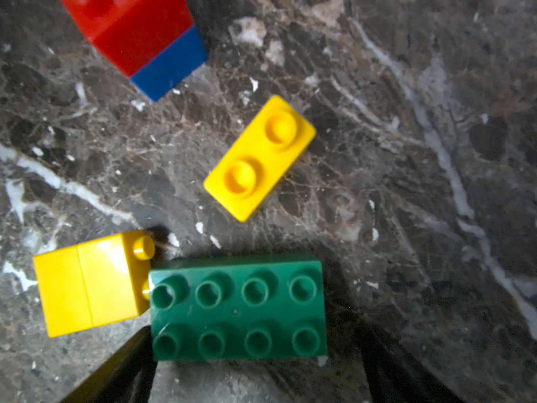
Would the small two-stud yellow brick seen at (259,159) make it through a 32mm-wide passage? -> yes
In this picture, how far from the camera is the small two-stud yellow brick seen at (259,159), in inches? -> 2.5in
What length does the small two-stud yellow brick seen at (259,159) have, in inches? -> 1.2in
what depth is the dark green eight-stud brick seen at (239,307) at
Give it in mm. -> 81mm
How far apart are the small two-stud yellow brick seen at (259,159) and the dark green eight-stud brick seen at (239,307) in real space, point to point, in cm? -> 5.0cm
